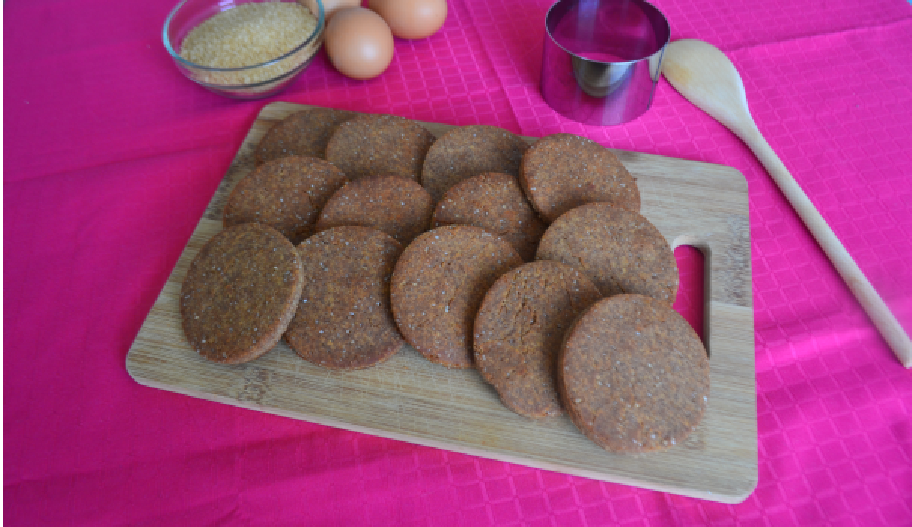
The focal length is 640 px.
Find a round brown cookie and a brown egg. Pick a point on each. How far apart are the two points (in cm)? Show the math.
Round brown cookie: at (634, 375), depth: about 28.9 cm
Brown egg: at (358, 42), depth: about 43.7 cm
Difference across the image: about 24.9 cm
Depth difference = 43.7 - 28.9 = 14.8 cm
Total distance = sqrt(difference across the image^2 + depth difference^2) = sqrt(24.9^2 + 14.8^2) = 29.0 cm
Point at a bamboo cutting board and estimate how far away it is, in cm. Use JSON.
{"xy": [465, 396], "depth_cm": 31.4}
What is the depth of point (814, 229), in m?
0.377
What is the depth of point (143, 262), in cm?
38.5
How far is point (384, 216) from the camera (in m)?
0.347
